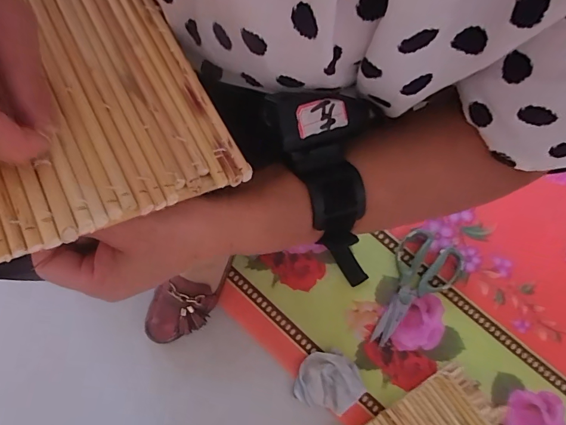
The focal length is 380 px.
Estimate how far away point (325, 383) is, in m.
0.571
